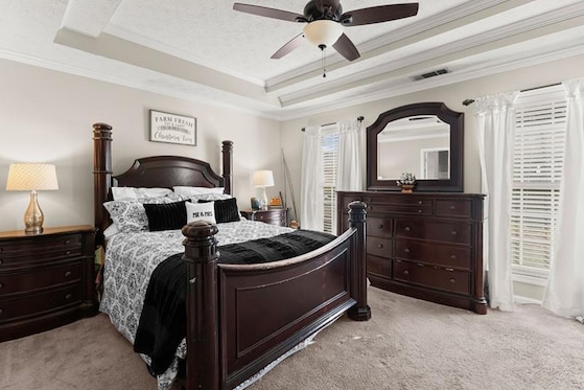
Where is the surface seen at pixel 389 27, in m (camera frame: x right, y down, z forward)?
(0.97, -1.66, 2.82)

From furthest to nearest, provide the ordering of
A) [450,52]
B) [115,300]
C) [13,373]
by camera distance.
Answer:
[450,52] > [115,300] > [13,373]

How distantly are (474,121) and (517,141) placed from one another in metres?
0.46

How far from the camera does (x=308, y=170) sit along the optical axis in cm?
476

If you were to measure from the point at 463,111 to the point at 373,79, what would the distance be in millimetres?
1103

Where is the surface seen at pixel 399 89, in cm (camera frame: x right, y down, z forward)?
(140, -137, 370)

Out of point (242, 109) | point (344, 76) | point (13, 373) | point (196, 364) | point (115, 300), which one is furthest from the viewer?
point (242, 109)

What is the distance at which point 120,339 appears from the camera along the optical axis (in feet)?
7.86

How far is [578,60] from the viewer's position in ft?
8.48

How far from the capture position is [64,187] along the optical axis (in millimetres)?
3074

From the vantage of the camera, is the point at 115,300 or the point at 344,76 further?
the point at 344,76

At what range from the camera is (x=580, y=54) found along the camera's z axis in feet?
8.42

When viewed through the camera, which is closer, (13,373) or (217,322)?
(217,322)

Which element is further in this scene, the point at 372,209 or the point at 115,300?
the point at 372,209

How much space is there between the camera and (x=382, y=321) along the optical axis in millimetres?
2649

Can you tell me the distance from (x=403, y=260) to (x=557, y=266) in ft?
4.42

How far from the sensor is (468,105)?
319 cm

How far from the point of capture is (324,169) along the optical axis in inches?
185

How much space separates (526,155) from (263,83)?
3.40m

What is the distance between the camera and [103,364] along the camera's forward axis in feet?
6.76

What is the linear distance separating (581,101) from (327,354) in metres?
3.09

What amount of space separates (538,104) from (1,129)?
5166 millimetres

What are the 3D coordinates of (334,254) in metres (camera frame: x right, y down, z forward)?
(0.36, 0.50, 2.44)
